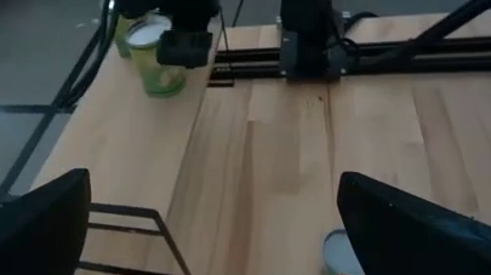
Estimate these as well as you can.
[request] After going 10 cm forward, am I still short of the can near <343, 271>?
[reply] yes
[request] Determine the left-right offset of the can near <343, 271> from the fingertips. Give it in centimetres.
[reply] right 16.8 cm
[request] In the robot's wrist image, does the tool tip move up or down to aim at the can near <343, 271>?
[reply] down
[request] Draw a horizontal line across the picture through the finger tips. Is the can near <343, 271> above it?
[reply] no
